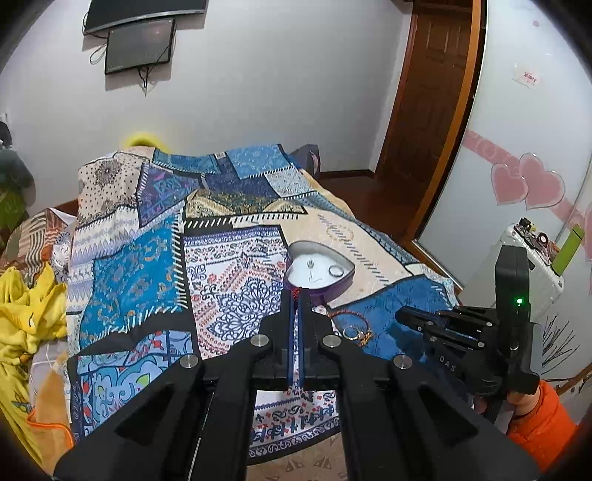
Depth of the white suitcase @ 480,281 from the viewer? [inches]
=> around 27.6 in
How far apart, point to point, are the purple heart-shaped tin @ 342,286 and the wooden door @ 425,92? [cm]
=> around 199.5 cm
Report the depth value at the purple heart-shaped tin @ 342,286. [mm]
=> around 300 mm
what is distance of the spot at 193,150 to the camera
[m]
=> around 1.288 m
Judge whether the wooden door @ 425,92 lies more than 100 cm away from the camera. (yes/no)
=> yes
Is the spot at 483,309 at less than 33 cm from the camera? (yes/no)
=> yes
